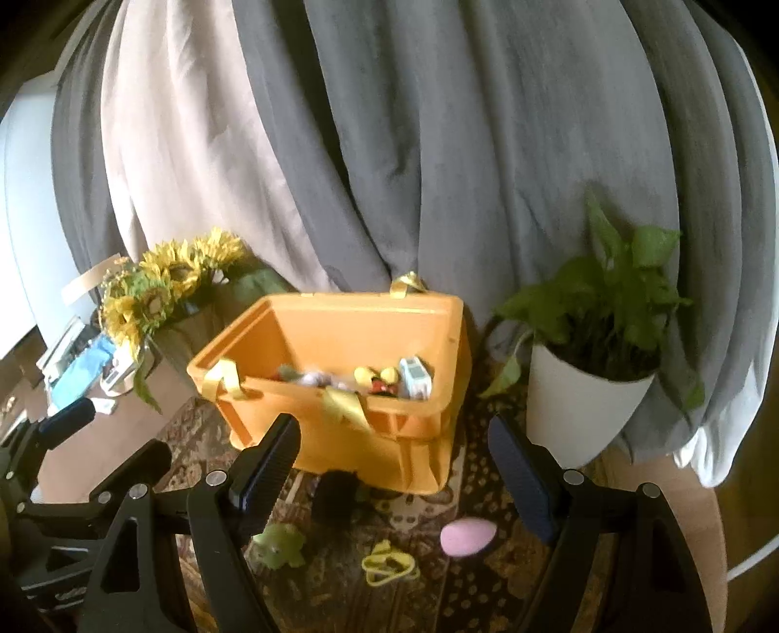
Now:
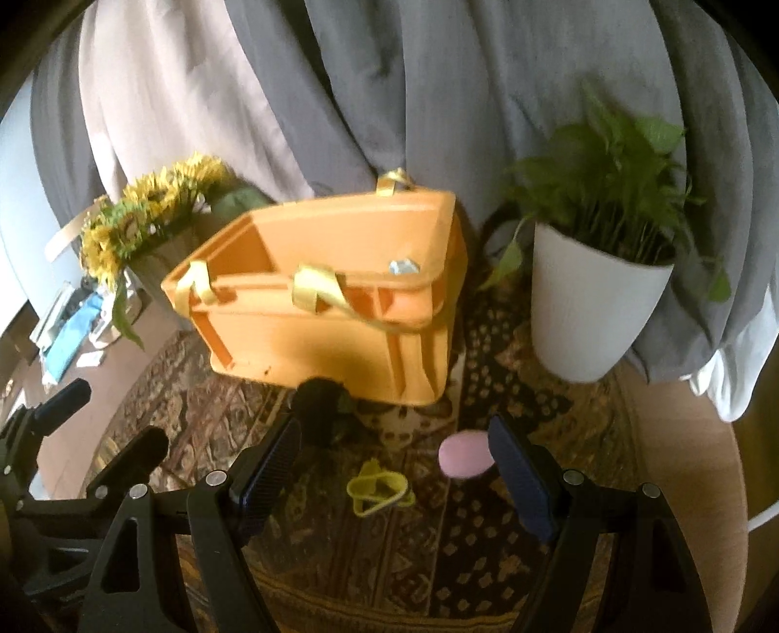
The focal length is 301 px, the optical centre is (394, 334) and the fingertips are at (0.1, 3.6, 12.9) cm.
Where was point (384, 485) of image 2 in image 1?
[393, 561]
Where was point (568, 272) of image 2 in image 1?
[560, 383]
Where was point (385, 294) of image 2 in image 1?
[401, 418]
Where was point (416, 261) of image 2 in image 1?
[424, 360]
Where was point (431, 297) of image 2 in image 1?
[440, 419]
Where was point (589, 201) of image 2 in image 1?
[584, 320]
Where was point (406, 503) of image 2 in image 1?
[412, 576]
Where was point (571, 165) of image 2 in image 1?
[569, 289]
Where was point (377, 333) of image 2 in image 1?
[391, 440]
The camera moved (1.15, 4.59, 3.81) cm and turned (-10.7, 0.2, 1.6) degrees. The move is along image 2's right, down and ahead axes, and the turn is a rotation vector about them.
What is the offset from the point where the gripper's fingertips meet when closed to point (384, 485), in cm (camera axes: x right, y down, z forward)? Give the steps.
Match in image 1: (393, 561)
Lens distortion: too large to triangulate
Depth ≈ 21.5 cm
Right of the camera ≈ -0.8 cm
Down from the camera ≈ 11.9 cm
Offset = (right, down, depth) - fingertips = (-0.8, 11.9, 21.5) - (0.1, 3.6, 12.9) = (-0.9, 8.3, 8.6) cm
Would closing now pinch that exact spot? no
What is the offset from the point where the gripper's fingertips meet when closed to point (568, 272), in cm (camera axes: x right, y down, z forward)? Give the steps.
Match in image 1: (560, 383)
Lens distortion: too large to triangulate
Depth ≈ 20.4 cm
Right of the camera ≈ 13.6 cm
Down from the camera ≈ -4.8 cm
Offset = (right, down, depth) - fingertips = (13.6, -4.8, 20.4) - (0.1, 3.6, 12.9) = (13.5, -8.4, 7.5) cm
Would closing now pinch that exact spot? no
